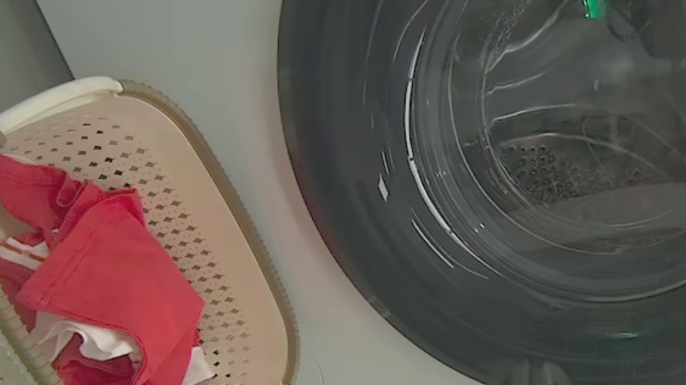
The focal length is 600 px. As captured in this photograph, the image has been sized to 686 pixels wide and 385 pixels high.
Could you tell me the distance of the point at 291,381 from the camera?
0.457 meters

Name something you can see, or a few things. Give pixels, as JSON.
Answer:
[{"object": "clothes", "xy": [117, 286]}]

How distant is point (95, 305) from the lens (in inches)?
13.91

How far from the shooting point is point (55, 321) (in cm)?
34.9

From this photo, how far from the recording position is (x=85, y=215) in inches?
15.22

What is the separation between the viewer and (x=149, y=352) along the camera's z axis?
14.28 inches
